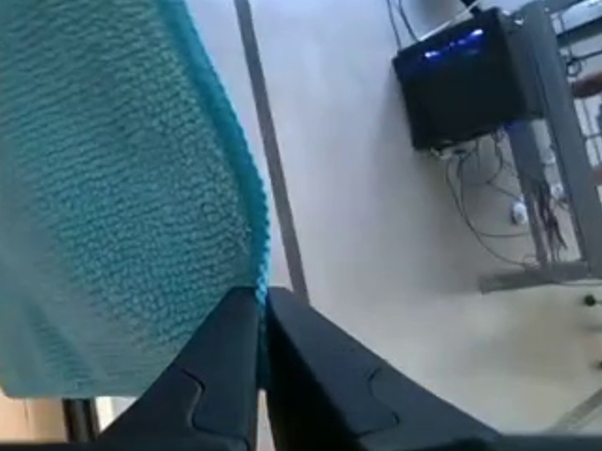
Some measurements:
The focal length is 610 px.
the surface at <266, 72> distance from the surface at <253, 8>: 24.6 centimetres
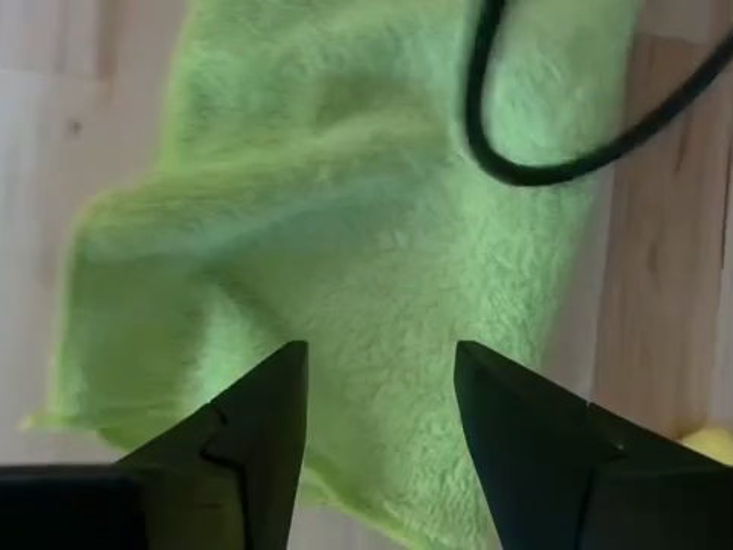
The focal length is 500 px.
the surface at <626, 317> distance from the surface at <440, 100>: 9.9 centimetres
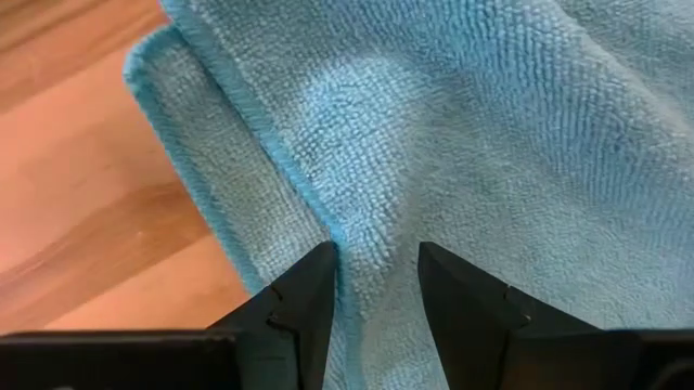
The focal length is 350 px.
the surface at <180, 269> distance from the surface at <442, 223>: 8.2 centimetres
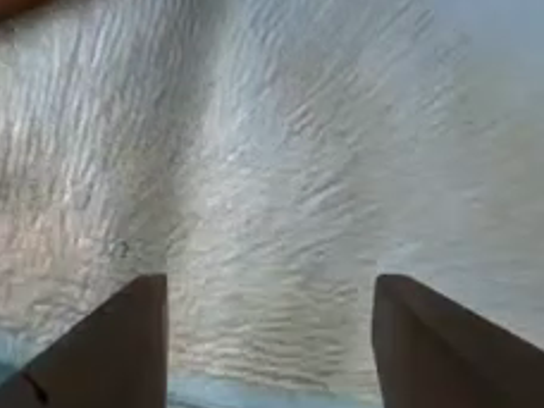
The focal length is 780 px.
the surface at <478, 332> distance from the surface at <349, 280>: 4.3 centimetres
